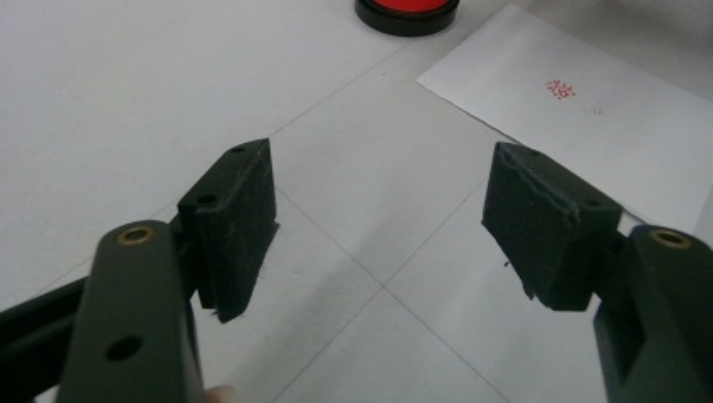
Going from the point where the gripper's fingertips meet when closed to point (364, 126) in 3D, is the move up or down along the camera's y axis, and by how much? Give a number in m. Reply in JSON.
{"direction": "up", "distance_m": 0.034}

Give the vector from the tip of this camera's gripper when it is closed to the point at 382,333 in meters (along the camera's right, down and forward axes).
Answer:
(0.005, 0.054, 0.028)

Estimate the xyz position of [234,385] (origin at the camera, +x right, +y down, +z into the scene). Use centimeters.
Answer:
(-4.2, 6.3, 12.5)

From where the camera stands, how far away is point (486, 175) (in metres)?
0.176

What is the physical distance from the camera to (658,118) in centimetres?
20.0

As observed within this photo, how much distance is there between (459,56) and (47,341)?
22.8cm

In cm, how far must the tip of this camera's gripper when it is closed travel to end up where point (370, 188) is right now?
6.2

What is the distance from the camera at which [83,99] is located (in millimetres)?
192

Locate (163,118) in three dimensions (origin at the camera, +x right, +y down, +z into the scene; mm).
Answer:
(-99, -43, 187)

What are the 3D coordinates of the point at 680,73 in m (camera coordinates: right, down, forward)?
(0.197, -0.079, 0.221)

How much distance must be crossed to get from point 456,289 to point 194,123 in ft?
0.492

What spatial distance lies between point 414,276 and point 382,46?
0.149 m

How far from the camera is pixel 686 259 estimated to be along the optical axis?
64 millimetres

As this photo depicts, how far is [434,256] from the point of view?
153 mm

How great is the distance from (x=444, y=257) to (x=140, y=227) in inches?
4.52

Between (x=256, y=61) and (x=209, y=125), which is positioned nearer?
(x=209, y=125)

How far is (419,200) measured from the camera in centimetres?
16.7

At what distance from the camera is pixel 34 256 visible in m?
0.146

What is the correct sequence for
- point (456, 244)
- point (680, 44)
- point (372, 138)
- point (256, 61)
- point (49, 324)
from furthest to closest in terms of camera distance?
point (680, 44)
point (256, 61)
point (372, 138)
point (456, 244)
point (49, 324)

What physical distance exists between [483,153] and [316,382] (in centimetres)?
12.9

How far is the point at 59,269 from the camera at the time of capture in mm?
143

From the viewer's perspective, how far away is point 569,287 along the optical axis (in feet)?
0.260

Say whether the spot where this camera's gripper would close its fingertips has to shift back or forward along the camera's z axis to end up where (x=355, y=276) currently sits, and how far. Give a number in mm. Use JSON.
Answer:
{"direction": "forward", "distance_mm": 39}

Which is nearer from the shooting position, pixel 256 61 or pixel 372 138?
pixel 372 138

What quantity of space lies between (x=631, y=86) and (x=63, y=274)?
30.2 centimetres

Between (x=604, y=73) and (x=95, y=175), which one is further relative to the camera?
(x=604, y=73)

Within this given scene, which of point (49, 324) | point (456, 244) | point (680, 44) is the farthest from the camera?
point (680, 44)
